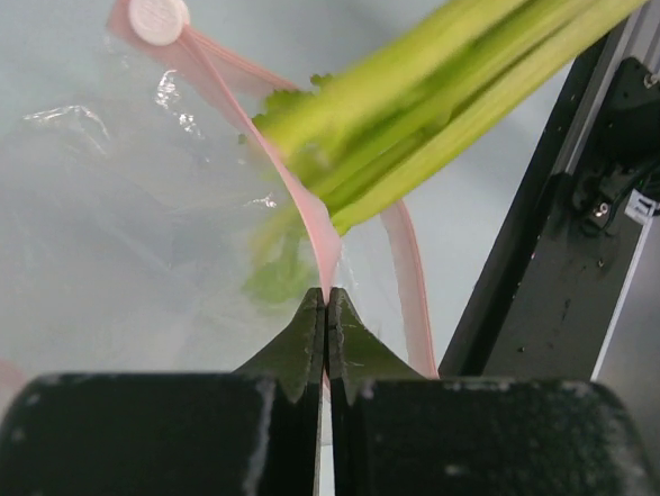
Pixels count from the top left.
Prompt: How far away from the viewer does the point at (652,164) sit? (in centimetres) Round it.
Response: Somewhere near 43 cm.

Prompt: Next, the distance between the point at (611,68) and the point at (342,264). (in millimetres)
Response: It's about 388 mm.

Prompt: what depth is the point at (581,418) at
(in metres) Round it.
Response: It's 0.03 m away.

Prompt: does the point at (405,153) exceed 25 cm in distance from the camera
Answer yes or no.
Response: No

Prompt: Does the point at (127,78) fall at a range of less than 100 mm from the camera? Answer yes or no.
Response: No

